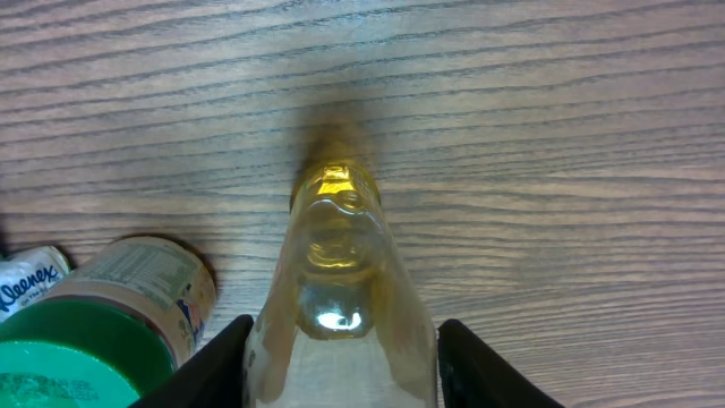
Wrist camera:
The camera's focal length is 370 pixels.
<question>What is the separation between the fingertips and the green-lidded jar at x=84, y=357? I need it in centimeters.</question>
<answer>9.1</answer>
